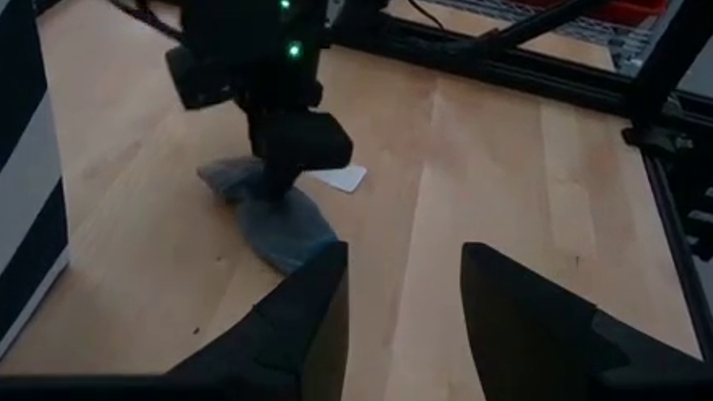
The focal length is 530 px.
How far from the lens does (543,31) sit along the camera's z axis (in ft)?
1.987

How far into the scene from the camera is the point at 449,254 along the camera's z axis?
45.2 cm

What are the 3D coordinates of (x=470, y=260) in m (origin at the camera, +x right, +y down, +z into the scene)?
(0.021, 0.011, 0.099)

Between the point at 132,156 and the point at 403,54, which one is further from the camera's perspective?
the point at 403,54

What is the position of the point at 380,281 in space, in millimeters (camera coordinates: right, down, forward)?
(19, 64, 421)

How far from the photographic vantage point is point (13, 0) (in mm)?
231

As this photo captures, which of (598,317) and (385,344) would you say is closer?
(598,317)

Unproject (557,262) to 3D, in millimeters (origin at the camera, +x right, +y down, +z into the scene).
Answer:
(178, 54, 465)

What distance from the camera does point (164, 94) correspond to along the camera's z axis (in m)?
0.536

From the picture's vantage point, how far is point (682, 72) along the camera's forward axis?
59.8 cm

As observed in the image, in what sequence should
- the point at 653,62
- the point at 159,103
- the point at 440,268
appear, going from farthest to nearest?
the point at 653,62 > the point at 159,103 > the point at 440,268

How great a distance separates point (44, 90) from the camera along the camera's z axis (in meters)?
0.280

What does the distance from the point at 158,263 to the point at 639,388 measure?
15.41 inches

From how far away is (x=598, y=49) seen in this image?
754mm

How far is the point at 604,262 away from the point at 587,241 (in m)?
0.025

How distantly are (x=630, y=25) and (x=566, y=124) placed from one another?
60.95 inches

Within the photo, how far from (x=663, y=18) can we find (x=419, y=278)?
1884 mm

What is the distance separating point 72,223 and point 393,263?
25.7cm

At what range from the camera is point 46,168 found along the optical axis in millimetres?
309

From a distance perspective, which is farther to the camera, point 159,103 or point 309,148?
point 159,103

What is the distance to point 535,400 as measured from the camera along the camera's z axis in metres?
0.074

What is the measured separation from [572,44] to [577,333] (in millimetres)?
776

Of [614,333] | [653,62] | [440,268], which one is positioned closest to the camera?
[614,333]
